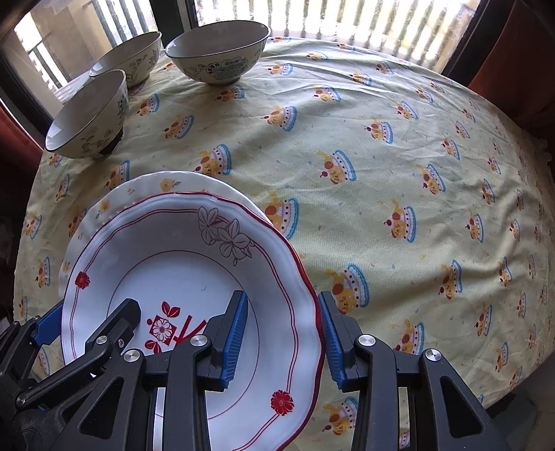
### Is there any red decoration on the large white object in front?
Yes, there is

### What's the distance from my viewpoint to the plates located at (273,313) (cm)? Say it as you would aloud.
eleven centimetres

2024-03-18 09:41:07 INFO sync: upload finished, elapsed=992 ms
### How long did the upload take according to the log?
992 ms

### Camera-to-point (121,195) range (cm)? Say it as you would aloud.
fifteen centimetres

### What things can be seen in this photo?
Plates, bowls, a patterned tablecloth, black gripper parts

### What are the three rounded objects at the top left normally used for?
They are normally used for holding food such as soup or rice.

